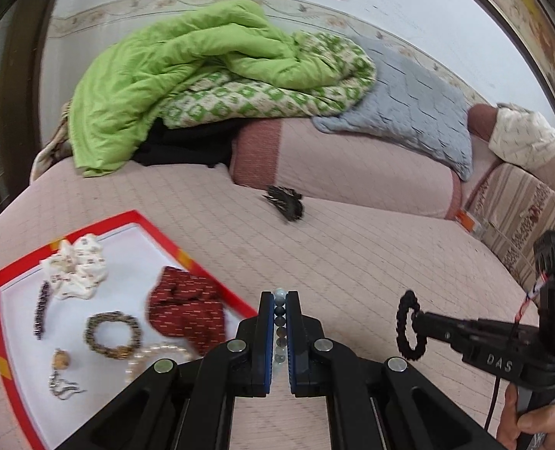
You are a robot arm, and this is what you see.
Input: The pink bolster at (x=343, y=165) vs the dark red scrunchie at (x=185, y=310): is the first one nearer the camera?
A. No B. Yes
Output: A. No
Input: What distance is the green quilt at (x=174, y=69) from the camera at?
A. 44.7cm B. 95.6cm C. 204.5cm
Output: A. 44.7cm
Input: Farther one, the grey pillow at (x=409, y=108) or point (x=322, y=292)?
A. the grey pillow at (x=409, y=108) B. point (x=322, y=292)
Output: A. the grey pillow at (x=409, y=108)
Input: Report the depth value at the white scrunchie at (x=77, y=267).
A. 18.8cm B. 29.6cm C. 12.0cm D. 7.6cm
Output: A. 18.8cm
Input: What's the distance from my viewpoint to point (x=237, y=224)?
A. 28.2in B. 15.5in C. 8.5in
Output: B. 15.5in
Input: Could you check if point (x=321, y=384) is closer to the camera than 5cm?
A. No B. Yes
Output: A. No
